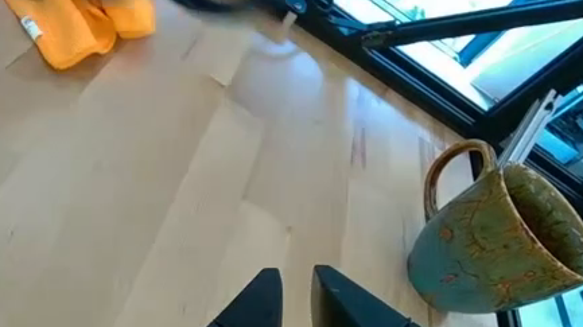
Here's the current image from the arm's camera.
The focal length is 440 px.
Query: Relative to the gripper, how far over to the left or right is the handle?
Result: 18.2 cm right.
Query: Along the gripper's pointing direction, how far is the fingertip plane from the handle?
Result: About 27.3 cm, forward only.
